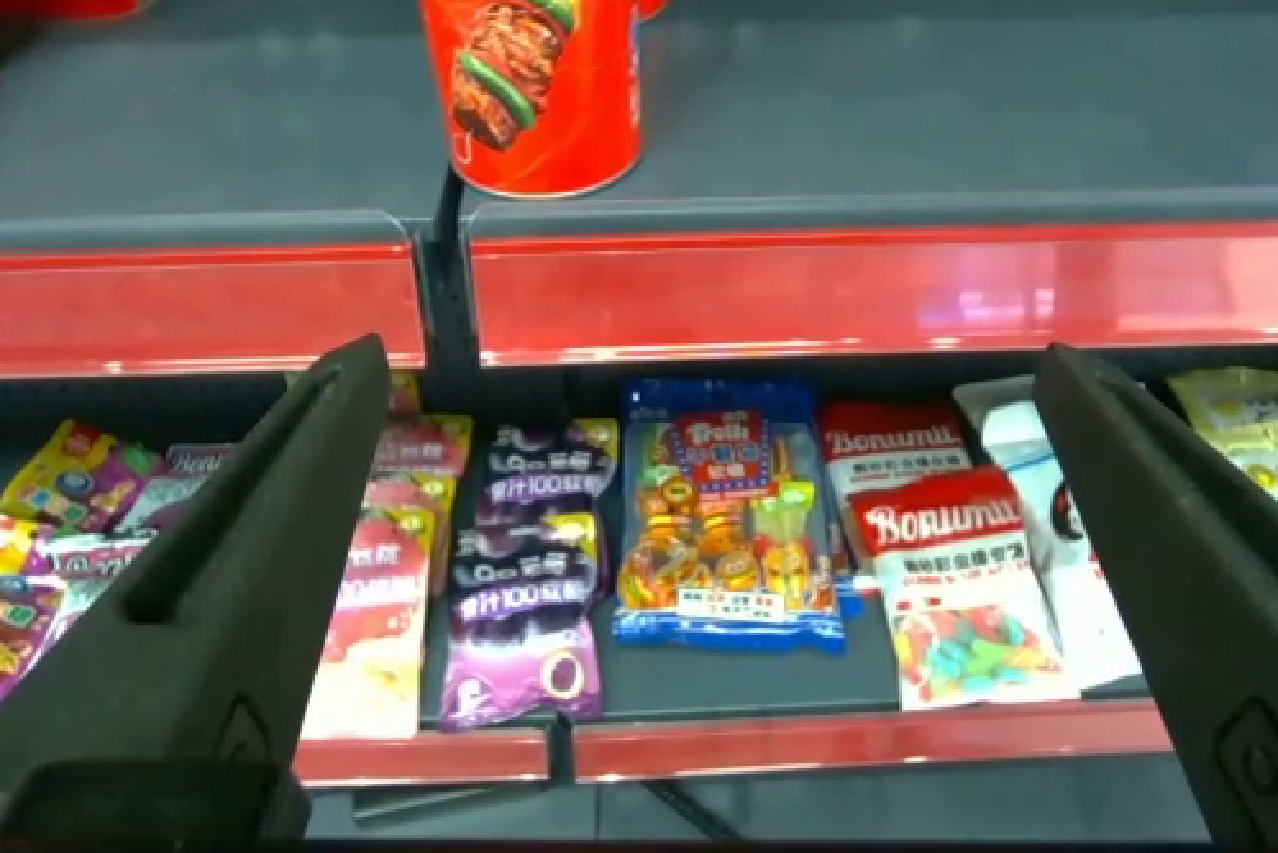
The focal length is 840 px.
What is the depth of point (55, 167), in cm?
27.0
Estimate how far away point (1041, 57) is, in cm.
32.9
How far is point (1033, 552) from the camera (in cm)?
61.2
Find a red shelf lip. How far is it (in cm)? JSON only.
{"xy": [1274, 280], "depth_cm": 25.5}
